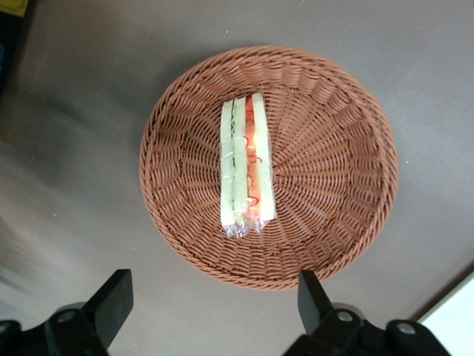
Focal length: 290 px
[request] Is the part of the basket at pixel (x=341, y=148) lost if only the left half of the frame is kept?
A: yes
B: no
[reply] A: yes
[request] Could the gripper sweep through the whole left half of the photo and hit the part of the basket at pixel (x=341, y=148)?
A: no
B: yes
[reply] A: no
